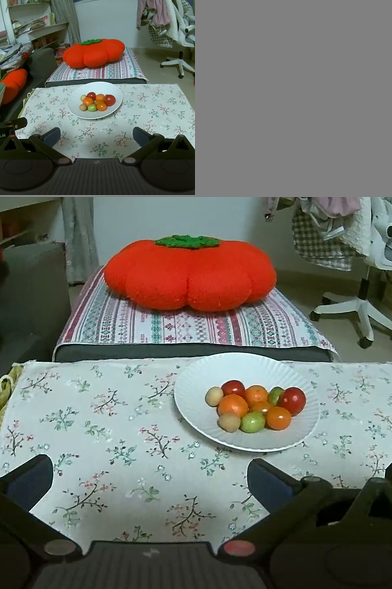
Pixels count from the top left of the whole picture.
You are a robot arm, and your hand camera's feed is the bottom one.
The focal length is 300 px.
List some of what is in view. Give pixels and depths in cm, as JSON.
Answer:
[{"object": "plate", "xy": [247, 436], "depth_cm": 38.8}]

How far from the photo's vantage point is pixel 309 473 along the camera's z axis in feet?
1.22

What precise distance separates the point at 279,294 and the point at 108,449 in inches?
22.72

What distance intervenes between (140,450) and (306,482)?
308 millimetres

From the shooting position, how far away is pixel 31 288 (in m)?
0.52

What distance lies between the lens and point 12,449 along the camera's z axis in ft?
1.13

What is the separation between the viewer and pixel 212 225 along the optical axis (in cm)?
179.2

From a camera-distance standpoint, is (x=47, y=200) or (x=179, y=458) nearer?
(x=179, y=458)

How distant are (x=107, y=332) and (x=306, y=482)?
495 millimetres

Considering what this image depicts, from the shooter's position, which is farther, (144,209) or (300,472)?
(144,209)

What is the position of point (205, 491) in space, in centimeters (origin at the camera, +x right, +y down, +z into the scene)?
(1.3, 11.5, 34.6)

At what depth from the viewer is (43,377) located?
443 millimetres

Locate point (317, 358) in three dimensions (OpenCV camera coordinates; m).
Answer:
(0.251, -0.070, 0.588)

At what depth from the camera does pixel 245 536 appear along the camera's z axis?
6.7 centimetres

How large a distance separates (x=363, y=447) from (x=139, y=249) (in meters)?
0.56

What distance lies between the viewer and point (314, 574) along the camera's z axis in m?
0.05

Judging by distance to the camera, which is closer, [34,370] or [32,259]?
[34,370]

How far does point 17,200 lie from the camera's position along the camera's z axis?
3.288ft
